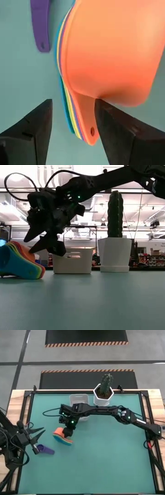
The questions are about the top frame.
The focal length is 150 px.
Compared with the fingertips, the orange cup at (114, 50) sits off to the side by 0.021 meters to the right.
